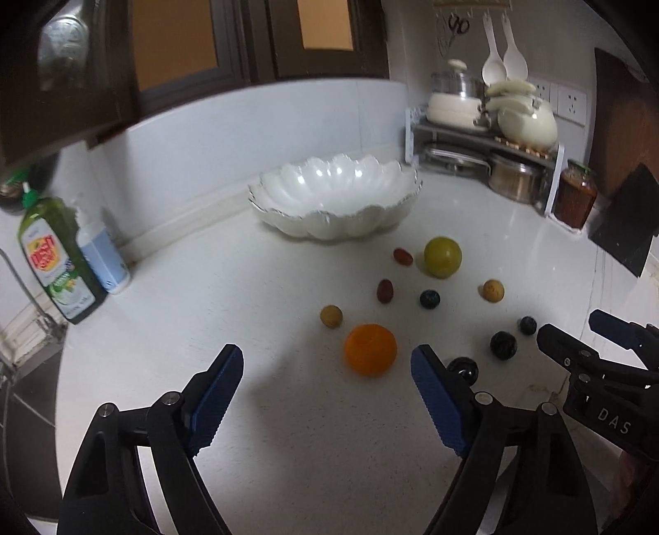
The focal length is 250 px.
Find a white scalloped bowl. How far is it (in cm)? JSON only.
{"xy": [342, 197], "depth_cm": 46.8}
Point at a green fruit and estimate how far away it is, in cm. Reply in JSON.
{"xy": [442, 255], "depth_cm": 26.7}
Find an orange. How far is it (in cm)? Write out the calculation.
Pixel: (369, 348)
Edges: (348, 335), (392, 364)
Apparent size = sqrt((392 - 348)**2 + (364 - 335)**2) = 53 px
Real size ~ 4.4 cm
Distance = focal length * real size / apparent size = 250 * 4.4 / 53 = 20.8 cm
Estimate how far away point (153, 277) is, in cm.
35.4
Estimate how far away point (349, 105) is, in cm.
49.7
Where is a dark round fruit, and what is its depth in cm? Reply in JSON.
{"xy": [502, 344], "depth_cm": 18.8}
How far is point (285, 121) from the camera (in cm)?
44.7
